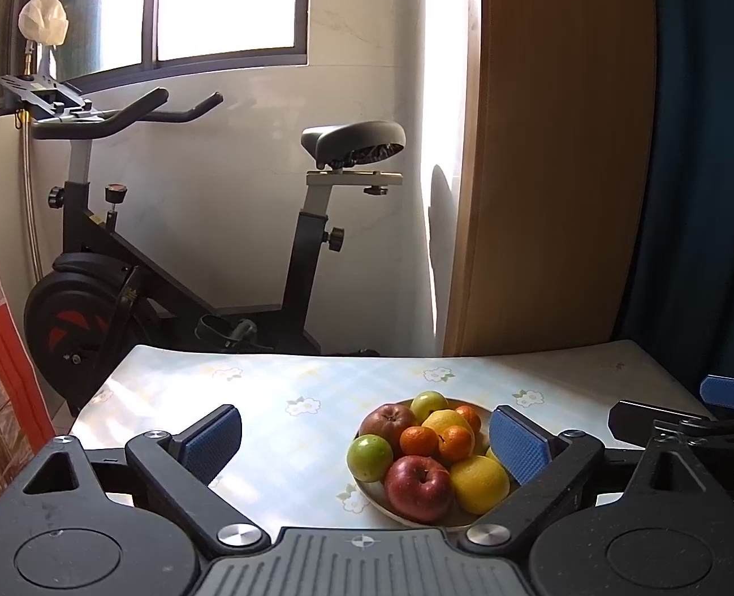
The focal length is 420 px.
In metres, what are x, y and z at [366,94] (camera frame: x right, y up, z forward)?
(-0.002, 0.549, 1.044)

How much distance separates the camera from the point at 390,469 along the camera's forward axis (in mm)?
366

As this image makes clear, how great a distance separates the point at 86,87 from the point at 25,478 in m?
1.404

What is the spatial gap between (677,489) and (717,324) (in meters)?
0.666

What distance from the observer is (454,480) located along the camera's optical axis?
36.6cm

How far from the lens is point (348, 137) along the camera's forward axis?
2.356 feet

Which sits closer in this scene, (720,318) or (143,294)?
(720,318)

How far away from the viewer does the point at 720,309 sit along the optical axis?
502 millimetres

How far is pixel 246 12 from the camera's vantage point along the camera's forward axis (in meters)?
1.028

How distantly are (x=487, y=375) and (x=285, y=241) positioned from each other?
780 mm

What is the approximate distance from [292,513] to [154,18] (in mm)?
1367

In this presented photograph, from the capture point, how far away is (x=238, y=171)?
1105mm

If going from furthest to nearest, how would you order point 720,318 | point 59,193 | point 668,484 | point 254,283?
point 254,283, point 59,193, point 720,318, point 668,484

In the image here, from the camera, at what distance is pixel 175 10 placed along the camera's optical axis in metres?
0.985

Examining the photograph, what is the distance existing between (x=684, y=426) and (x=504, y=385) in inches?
18.29

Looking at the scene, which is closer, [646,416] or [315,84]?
[646,416]

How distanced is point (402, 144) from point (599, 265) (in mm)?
428

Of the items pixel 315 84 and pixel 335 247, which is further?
pixel 315 84

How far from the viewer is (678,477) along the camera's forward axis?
7.1cm

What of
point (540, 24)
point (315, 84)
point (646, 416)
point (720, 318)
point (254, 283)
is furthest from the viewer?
point (254, 283)

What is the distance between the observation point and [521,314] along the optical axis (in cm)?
65.3

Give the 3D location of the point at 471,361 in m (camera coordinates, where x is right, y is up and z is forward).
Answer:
(0.162, -0.098, 0.634)

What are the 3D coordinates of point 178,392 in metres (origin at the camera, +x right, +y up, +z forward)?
(-0.265, -0.131, 0.543)
